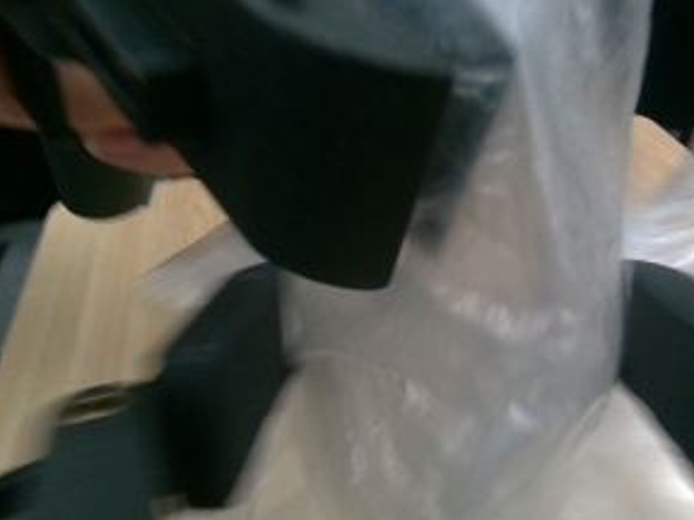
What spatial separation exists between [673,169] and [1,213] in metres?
1.56

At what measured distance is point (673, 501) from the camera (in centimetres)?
25.3

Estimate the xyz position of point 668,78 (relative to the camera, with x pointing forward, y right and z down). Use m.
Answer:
(1.279, 0.843, -0.479)

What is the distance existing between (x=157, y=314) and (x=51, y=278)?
101mm

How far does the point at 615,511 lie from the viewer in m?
0.25

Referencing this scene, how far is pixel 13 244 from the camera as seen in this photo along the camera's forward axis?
1512 mm

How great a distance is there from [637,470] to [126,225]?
1.385ft

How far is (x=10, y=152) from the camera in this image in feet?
4.34

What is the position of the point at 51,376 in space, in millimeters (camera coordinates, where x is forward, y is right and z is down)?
(359, -187, 75)

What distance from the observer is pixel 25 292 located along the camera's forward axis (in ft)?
1.37

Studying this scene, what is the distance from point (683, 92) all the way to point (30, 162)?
5.380ft

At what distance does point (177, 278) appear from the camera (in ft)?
1.36

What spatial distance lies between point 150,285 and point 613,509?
34.2cm

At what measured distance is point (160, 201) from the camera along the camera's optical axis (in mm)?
489

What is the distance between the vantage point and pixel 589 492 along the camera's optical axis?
0.858 feet

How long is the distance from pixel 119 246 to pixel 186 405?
415mm

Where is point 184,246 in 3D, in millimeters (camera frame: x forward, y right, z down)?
(441, -129, -11)

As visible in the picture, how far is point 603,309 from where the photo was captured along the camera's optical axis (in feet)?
0.30
